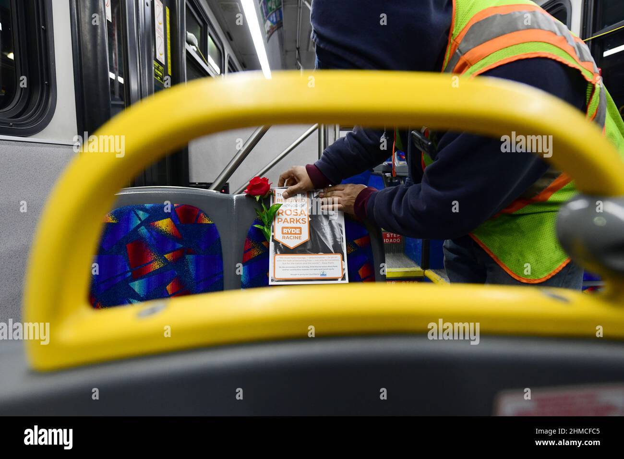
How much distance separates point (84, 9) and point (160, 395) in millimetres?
2092

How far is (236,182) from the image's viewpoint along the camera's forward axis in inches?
93.9

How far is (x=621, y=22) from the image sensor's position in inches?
89.7

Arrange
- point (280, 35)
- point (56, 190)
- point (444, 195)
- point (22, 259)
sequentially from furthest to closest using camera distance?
point (280, 35), point (22, 259), point (444, 195), point (56, 190)

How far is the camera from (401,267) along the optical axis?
2.28 meters

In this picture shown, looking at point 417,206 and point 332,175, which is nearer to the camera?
point 417,206

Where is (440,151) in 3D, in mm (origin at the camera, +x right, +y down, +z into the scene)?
(274, -165, 636)

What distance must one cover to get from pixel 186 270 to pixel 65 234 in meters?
0.92

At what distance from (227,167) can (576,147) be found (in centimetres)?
162

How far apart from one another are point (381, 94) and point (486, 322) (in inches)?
8.4

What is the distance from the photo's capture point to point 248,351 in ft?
0.83

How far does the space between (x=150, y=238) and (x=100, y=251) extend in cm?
16

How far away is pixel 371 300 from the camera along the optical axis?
273 millimetres

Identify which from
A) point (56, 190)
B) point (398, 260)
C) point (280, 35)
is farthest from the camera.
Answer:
point (280, 35)

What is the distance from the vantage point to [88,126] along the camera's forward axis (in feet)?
5.35

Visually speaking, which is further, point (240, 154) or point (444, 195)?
point (240, 154)

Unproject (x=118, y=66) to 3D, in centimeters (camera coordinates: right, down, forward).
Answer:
(-123, -103, 189)

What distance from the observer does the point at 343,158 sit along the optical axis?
3.30 feet

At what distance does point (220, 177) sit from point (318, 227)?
0.86 metres

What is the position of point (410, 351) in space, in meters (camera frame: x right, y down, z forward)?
(0.09, 0.11, 0.26)

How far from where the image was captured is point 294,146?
6.42 ft

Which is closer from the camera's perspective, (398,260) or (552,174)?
(552,174)

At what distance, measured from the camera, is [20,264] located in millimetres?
1310
